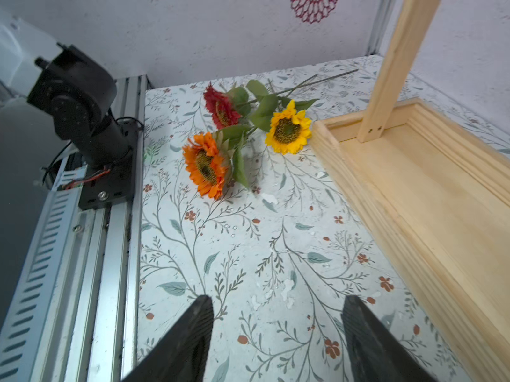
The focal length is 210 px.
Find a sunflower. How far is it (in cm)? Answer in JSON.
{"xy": [289, 133], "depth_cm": 39.3}
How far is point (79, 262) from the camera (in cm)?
26.9
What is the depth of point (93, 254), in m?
0.275
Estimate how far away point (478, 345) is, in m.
0.194
